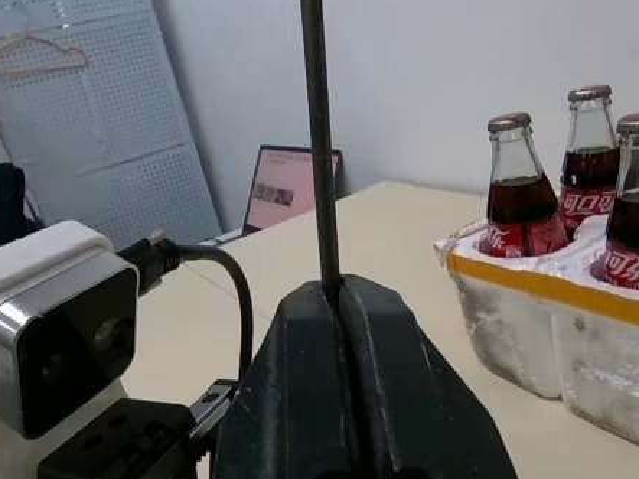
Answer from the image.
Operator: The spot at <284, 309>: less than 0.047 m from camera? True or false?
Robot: False
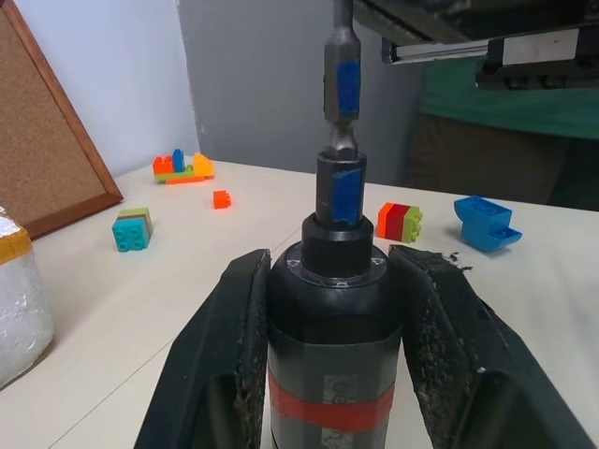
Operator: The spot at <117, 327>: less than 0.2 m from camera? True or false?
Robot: False
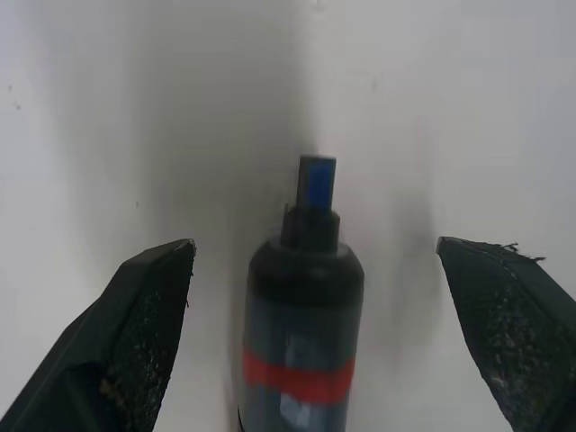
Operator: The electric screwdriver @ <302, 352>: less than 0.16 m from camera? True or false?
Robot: True
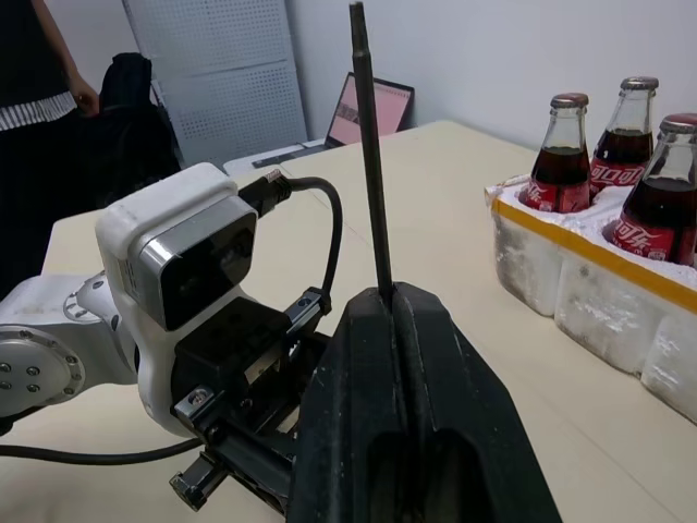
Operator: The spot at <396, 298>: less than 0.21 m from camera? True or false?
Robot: True
